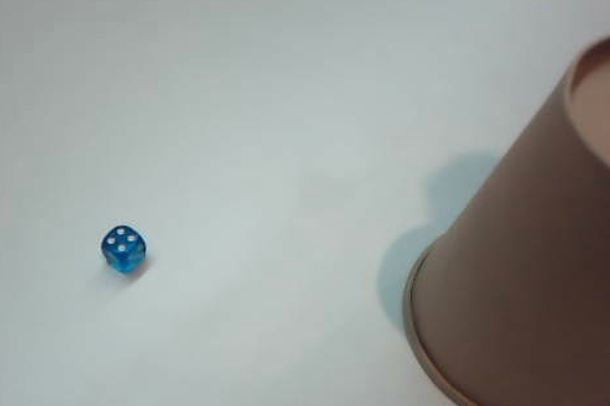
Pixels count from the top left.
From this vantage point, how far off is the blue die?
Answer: About 19.9 cm.
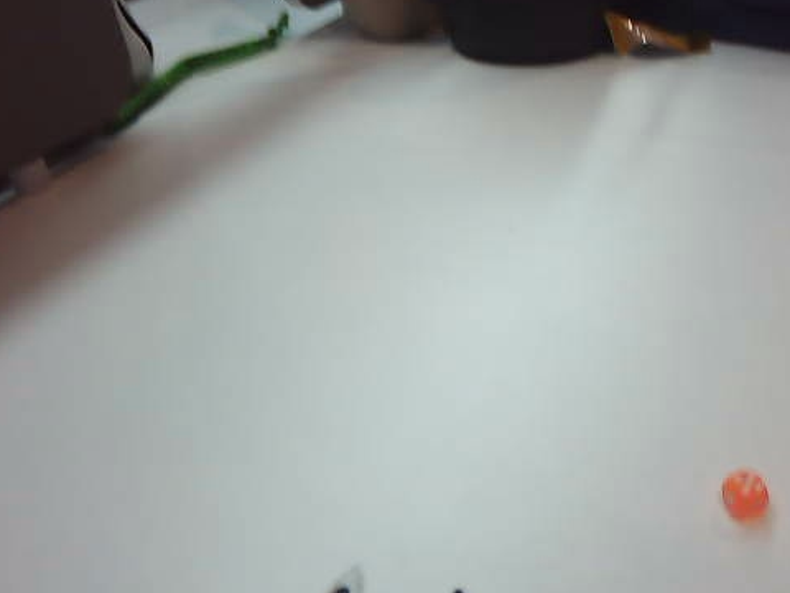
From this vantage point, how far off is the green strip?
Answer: About 66.3 cm.
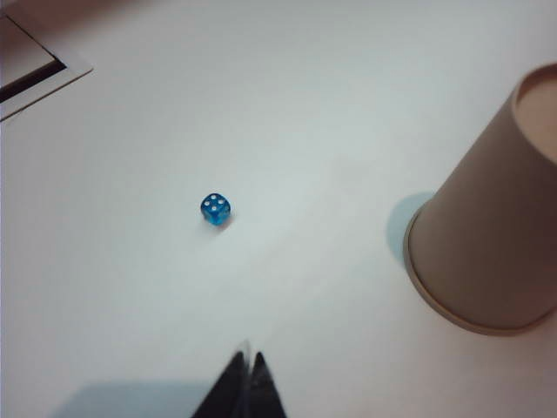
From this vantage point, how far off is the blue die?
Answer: About 20.0 cm.
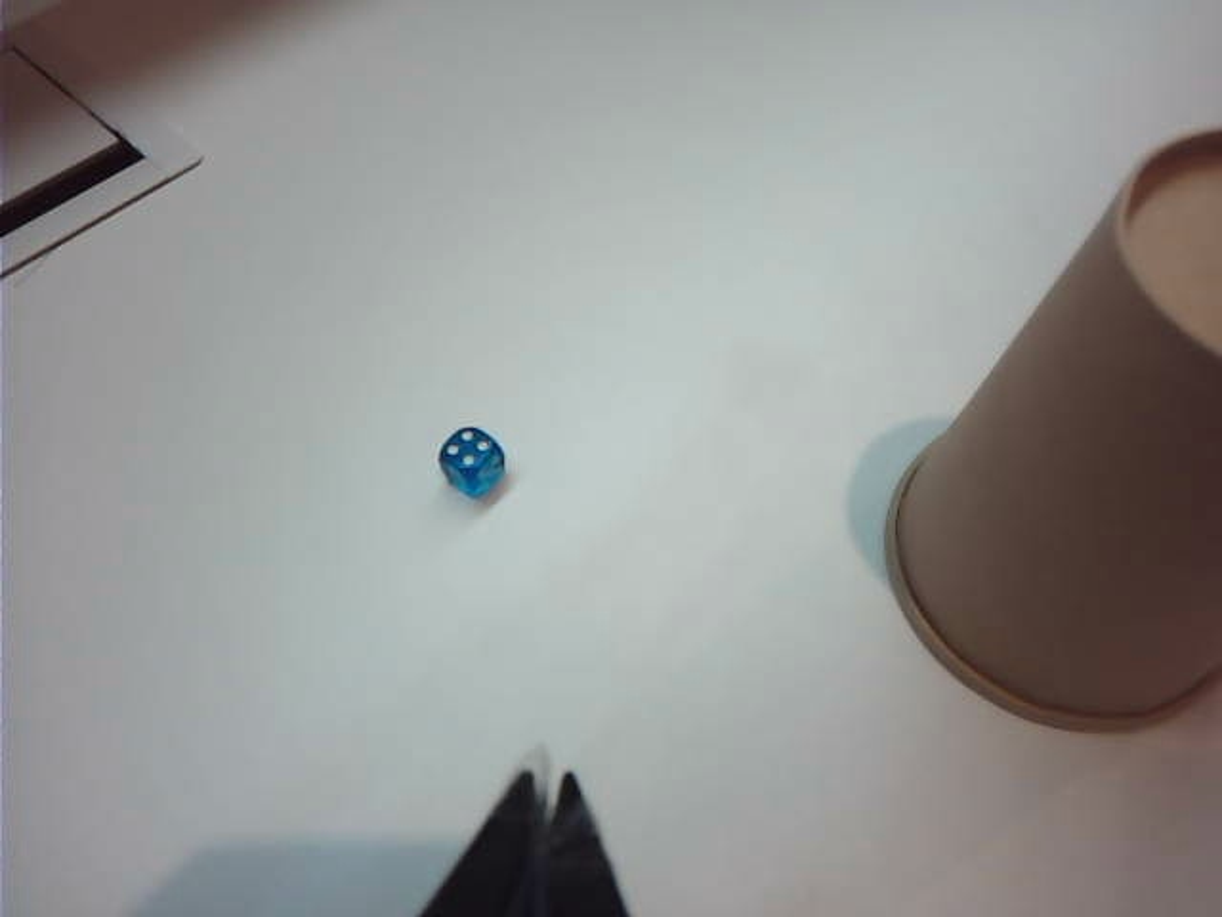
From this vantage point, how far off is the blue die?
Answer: About 20.0 cm.
